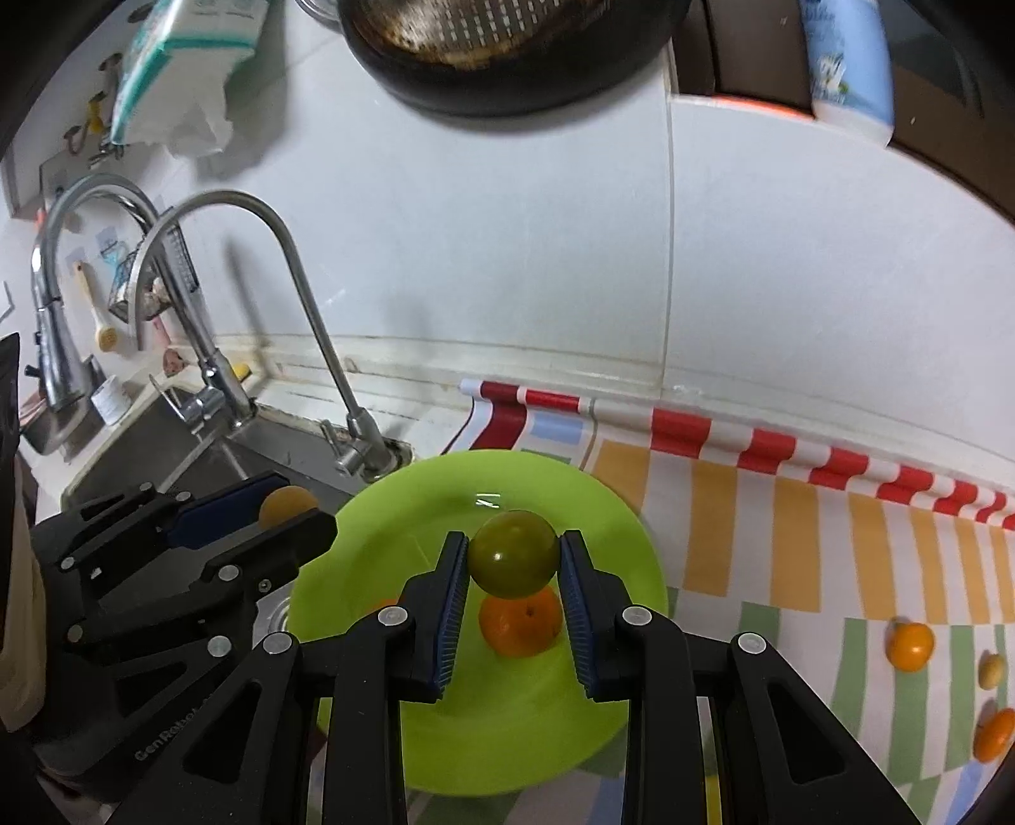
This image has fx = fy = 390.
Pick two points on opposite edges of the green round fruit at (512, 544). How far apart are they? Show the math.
Actual span ≈ 2.7 cm
Edges: (509, 511), (517, 598)
Apparent span = √((517 − 509)² + (598 − 511)²) = 87 px
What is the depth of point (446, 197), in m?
0.238
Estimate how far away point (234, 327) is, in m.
0.478
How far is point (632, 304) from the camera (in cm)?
24.2
